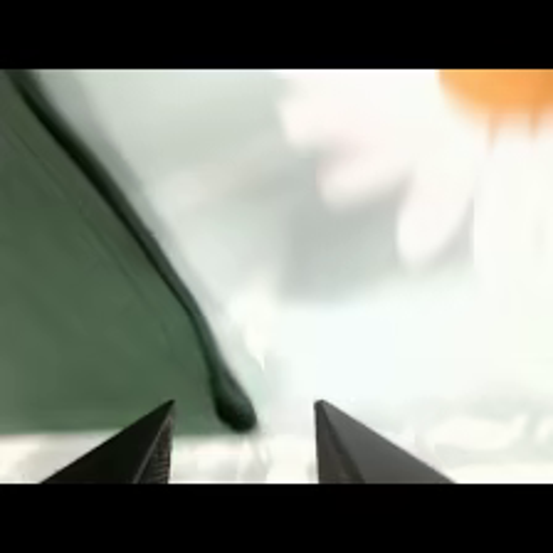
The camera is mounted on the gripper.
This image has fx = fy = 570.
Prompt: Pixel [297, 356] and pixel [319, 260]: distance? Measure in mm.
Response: 45 millimetres.

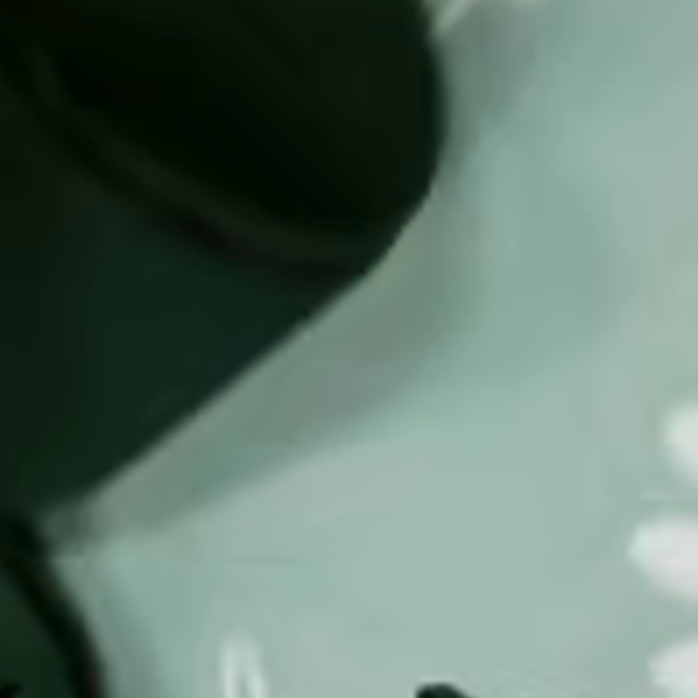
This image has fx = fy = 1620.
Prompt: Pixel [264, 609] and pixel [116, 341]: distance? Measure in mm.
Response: 55 millimetres.

